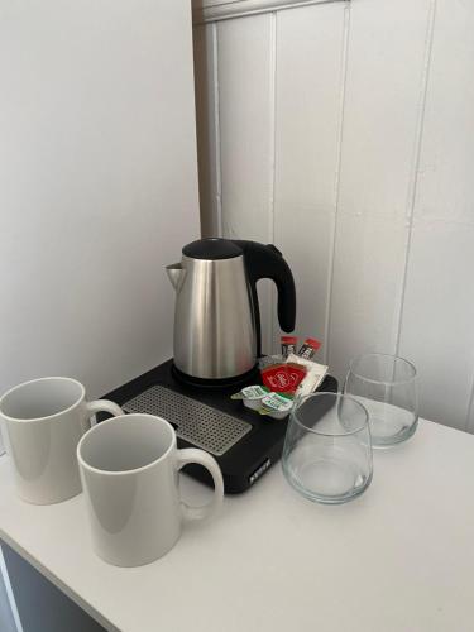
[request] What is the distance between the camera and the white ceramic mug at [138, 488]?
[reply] Looks like 66.4 centimeters.
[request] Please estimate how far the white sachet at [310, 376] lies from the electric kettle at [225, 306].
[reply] Roughly 12.9 centimeters.
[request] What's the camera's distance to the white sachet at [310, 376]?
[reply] Estimated at 86.9 centimeters.
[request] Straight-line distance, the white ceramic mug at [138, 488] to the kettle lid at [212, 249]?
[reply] It comes to 30.2 centimeters.
